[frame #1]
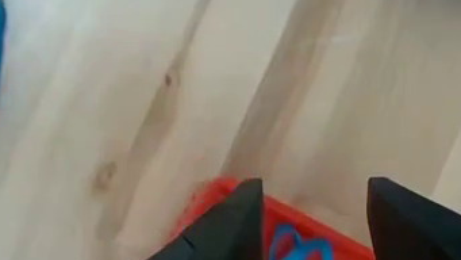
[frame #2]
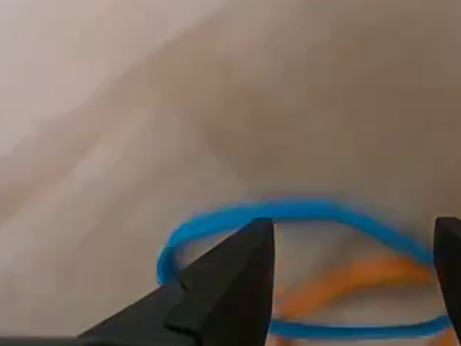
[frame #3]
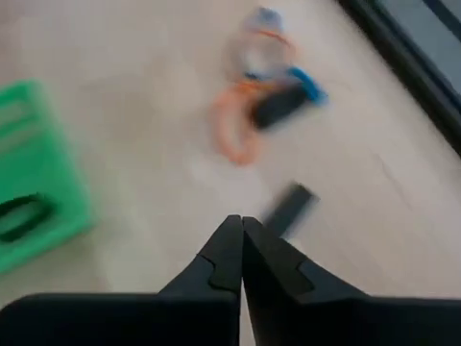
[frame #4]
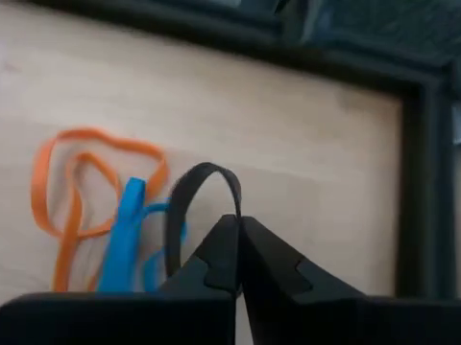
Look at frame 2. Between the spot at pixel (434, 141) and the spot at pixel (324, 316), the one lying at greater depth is the spot at pixel (324, 316).
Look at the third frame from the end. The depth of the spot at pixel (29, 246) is 133 millimetres.
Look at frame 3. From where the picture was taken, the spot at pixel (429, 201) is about 256 millimetres away.
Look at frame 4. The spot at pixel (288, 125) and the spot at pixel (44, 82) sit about 133 millimetres from each other.
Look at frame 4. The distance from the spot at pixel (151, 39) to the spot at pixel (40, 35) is 59 millimetres.
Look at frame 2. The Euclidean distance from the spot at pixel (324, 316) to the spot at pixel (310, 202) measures 34 millimetres.
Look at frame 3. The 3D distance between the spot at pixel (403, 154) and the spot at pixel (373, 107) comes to 48 millimetres.
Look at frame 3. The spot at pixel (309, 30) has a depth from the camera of 300 millimetres.
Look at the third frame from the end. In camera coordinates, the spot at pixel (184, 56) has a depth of 102 millimetres.
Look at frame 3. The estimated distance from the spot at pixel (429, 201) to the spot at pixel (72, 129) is 301 millimetres.
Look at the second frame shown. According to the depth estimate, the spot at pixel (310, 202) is 110 millimetres from the camera.
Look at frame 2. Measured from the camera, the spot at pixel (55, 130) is 116 millimetres away.
